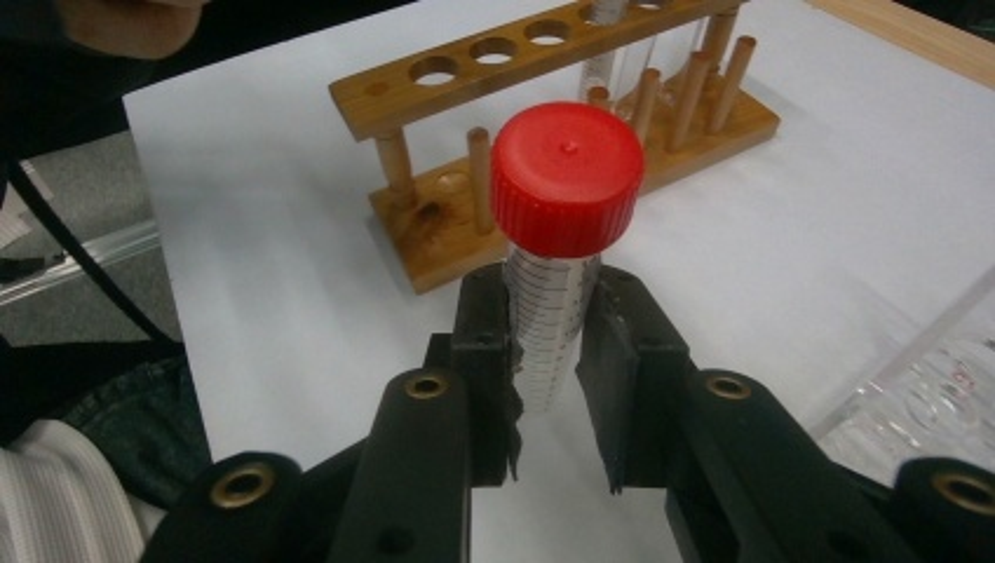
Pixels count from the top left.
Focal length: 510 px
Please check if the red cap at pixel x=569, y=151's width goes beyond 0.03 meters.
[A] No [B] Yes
[A]
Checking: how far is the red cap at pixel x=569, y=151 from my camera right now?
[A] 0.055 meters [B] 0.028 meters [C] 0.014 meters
[A]
